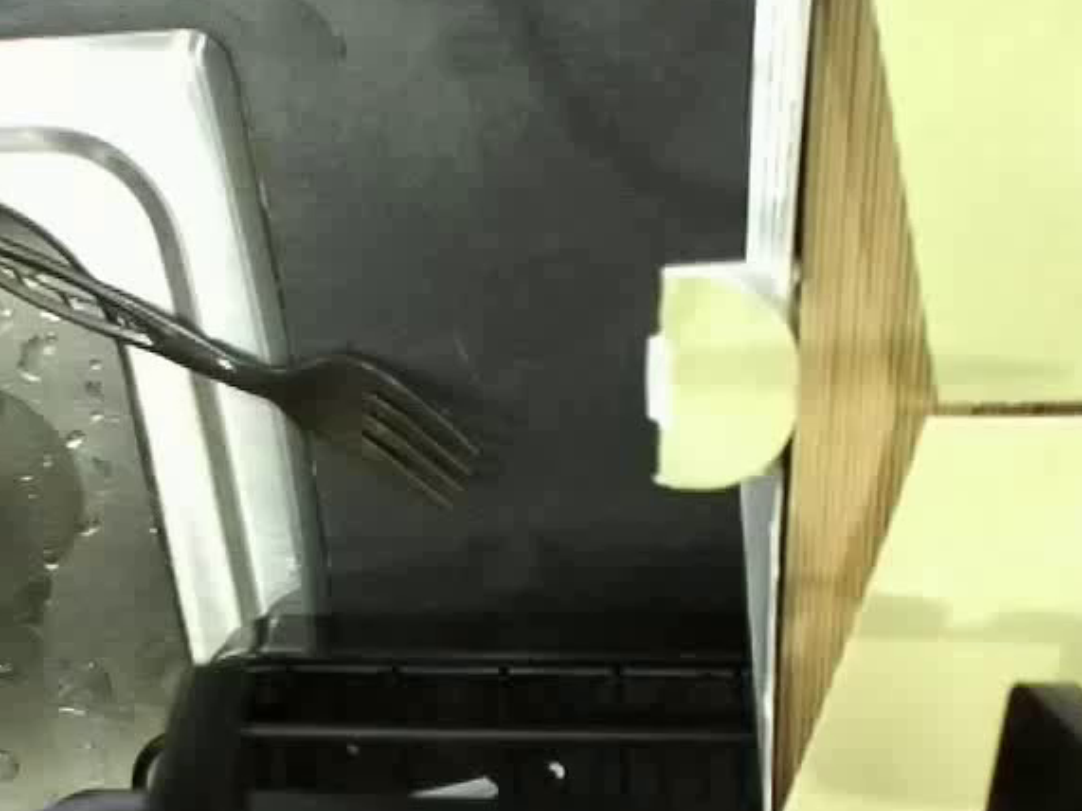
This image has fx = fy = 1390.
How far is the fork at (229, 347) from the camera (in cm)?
34.8
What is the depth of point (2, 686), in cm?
58.2
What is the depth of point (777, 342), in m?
0.179
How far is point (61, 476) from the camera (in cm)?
52.4
